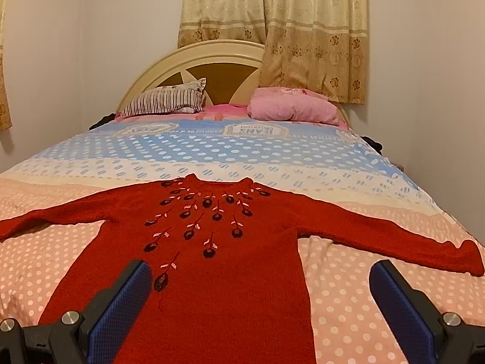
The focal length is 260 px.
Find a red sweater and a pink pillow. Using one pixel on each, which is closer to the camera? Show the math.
Red sweater: pixel (222, 328), depth ≈ 26.7 cm
Pink pillow: pixel (269, 104), depth ≈ 154.0 cm
Depths: 26.7 < 154.0
Closer: red sweater
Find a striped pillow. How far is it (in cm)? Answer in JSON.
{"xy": [182, 98], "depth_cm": 173.8}
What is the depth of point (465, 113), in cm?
126.0
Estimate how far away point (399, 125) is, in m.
2.014
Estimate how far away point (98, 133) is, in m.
1.231
